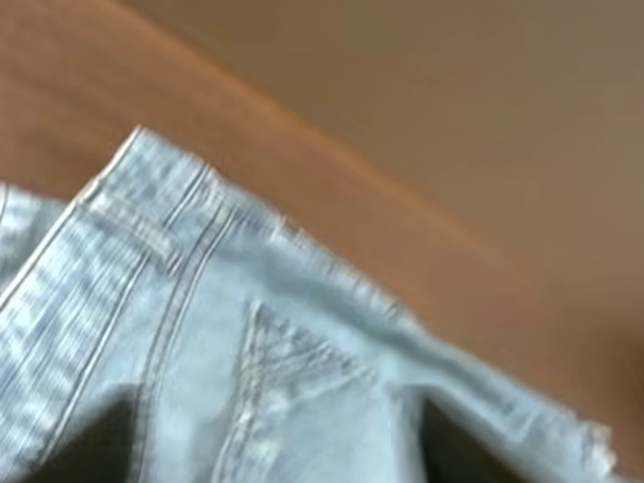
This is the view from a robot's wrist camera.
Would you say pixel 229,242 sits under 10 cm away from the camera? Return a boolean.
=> False
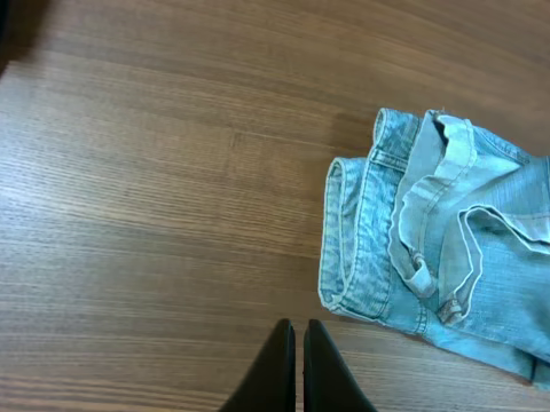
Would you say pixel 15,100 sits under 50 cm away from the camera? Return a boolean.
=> True
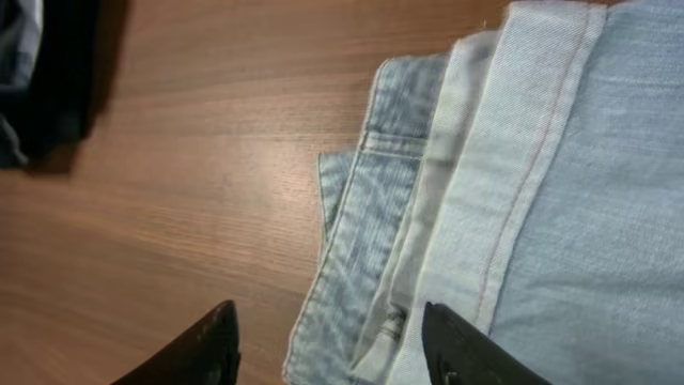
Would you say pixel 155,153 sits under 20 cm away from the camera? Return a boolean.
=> False
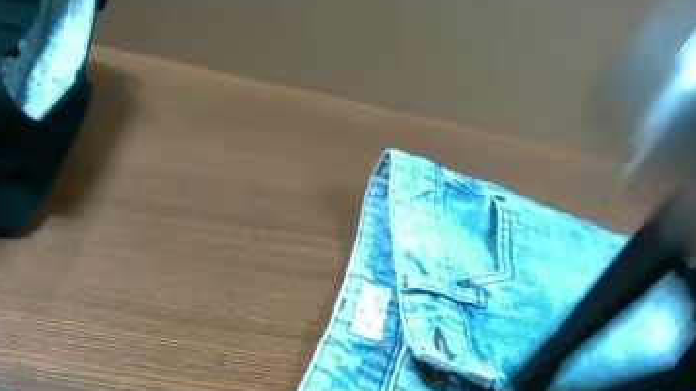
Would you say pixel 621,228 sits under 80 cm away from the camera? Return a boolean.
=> True
